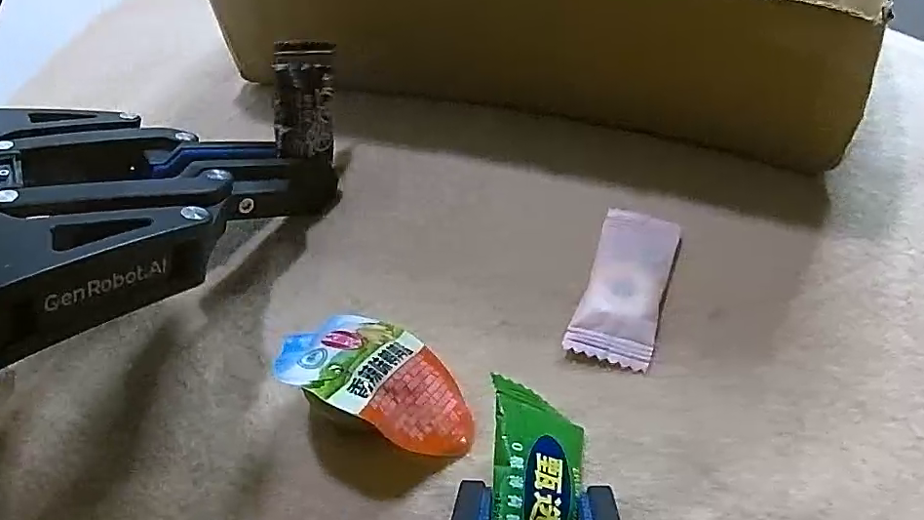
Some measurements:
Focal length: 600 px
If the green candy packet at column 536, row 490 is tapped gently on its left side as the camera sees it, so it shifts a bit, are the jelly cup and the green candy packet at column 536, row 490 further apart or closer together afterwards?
further apart
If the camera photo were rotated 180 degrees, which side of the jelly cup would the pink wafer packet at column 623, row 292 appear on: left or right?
left
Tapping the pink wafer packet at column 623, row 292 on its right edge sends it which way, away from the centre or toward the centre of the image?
toward the centre
